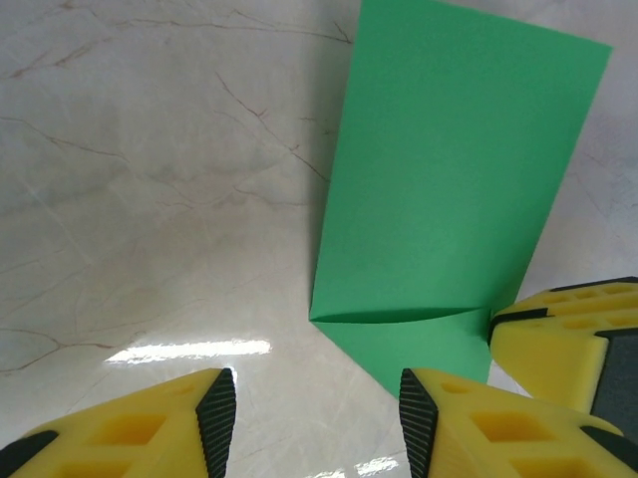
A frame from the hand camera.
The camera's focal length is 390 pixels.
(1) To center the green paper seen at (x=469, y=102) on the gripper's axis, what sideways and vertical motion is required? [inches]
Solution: 2 inches right, 2 inches up
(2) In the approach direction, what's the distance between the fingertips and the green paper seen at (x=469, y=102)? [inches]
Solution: 3 inches
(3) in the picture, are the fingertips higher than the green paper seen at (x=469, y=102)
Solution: no
